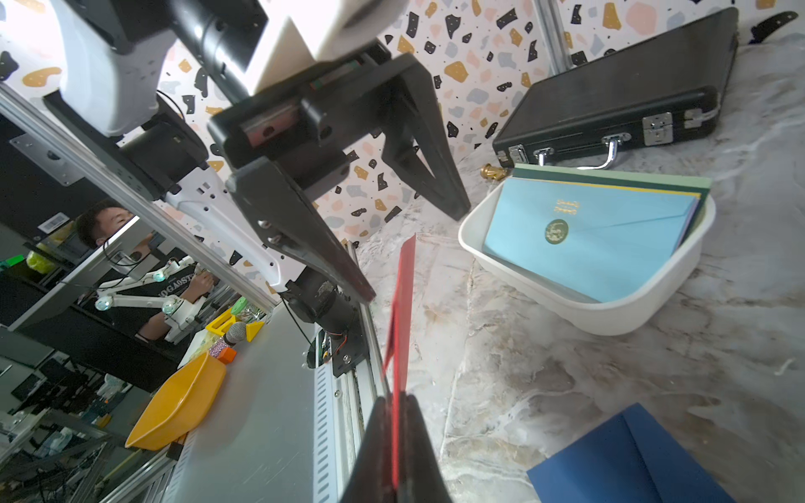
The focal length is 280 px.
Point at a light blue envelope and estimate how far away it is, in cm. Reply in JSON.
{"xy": [591, 236], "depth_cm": 30.4}
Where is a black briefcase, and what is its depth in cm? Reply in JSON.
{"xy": [644, 97], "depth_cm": 37.2}
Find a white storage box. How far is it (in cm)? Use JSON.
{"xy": [602, 318], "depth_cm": 24.8}
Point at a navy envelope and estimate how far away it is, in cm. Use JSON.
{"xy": [627, 463], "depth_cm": 21.4}
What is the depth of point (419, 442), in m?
0.071
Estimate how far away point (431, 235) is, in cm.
58.3
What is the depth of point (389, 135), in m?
0.185
